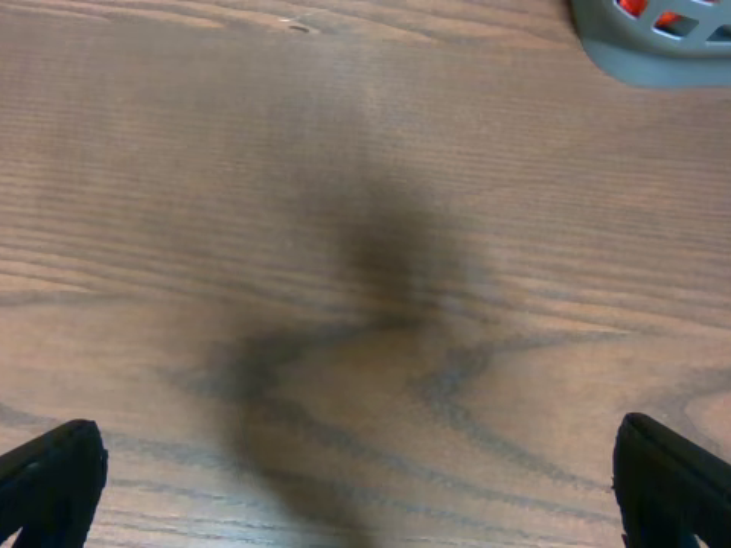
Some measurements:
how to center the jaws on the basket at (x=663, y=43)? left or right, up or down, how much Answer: Just 18.0 cm right and 6.8 cm up.
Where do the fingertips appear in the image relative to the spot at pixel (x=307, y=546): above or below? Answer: The fingertips appear above the spot at pixel (x=307, y=546) in the image.
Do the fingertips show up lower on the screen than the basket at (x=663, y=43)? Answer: Yes.
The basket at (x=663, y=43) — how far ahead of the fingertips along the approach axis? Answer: 22.9 cm more.
